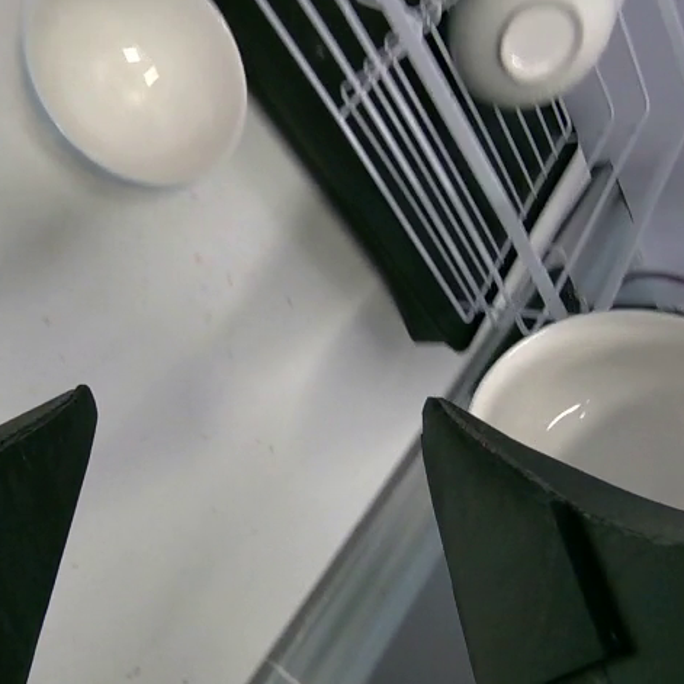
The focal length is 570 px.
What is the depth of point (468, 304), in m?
0.450
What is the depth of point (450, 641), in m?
0.533
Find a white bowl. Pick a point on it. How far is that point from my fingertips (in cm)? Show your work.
Where the fingertips would meet: pixel (256, 406), depth ≈ 14.9 cm
White bowl: pixel (524, 44), depth ≈ 38.4 cm
Ahead = object depth − fingertip depth = 38.4 − 14.9 = 23.5 cm
Right of the fingertips ≈ 17.4 cm
Down from the fingertips ≈ -21.9 cm
Straight-line distance = √(ahead² + right² + down²) = √(23.5² + 17.4² + (-21.9)²) = 36.5 cm
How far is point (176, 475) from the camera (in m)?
0.363
